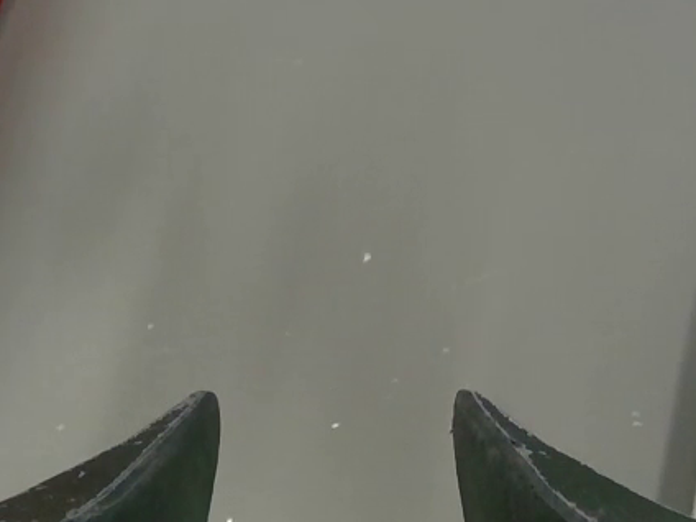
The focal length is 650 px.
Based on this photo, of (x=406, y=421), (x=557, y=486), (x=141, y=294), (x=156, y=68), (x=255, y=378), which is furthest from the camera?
(x=156, y=68)

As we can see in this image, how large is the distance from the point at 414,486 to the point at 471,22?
30.2 cm

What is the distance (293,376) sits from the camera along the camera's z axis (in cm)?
39.7

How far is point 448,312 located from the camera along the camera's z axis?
1.260ft

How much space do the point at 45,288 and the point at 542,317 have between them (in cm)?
34.8

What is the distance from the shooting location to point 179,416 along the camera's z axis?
121 mm

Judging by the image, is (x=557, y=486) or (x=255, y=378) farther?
(x=255, y=378)

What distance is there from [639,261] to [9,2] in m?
0.547

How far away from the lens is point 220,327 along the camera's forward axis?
0.421 metres

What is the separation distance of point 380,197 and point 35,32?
34.4 cm

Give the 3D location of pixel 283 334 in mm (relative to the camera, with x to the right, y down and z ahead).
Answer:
(-41, 47, 408)

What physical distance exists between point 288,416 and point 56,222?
239 millimetres

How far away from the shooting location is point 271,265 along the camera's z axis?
425 millimetres

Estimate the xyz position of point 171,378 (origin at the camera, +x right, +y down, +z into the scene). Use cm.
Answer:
(-11.6, 7.8, 41.9)

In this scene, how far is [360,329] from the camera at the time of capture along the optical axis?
1.298 feet

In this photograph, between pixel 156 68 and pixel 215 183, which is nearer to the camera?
pixel 215 183

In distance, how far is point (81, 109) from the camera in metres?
0.511

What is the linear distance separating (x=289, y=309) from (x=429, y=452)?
12.6 cm

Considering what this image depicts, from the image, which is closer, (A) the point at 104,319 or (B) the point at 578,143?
(B) the point at 578,143

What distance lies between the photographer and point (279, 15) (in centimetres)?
48.5

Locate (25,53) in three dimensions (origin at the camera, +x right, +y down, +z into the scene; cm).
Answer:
(-26.7, -17.1, 54.5)

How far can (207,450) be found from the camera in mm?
134

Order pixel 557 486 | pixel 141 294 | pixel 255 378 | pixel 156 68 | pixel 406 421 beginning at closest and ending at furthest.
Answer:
pixel 557 486 < pixel 406 421 < pixel 255 378 < pixel 141 294 < pixel 156 68
